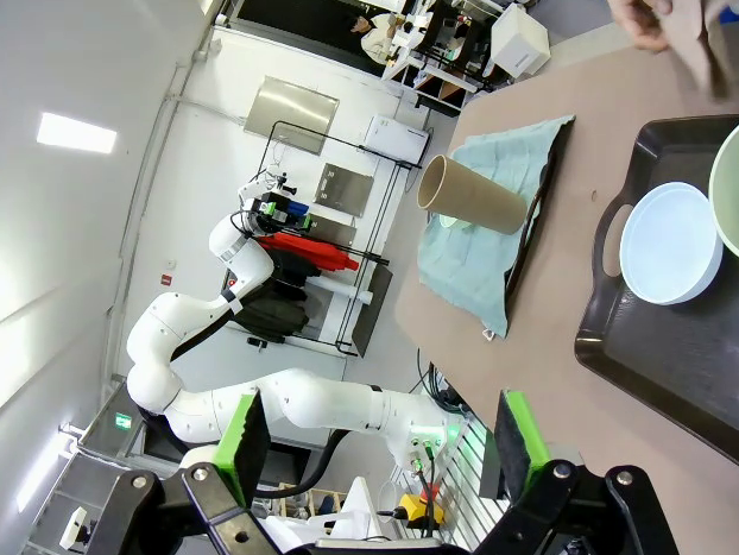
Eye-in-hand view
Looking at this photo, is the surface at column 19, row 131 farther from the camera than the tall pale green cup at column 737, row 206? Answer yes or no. yes
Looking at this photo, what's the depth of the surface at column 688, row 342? 31.4 cm
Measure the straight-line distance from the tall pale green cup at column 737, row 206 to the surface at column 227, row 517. 27.9 cm
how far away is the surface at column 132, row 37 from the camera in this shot 215.2 cm
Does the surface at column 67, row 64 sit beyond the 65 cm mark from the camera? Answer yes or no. yes
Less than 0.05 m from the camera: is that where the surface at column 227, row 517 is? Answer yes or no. no
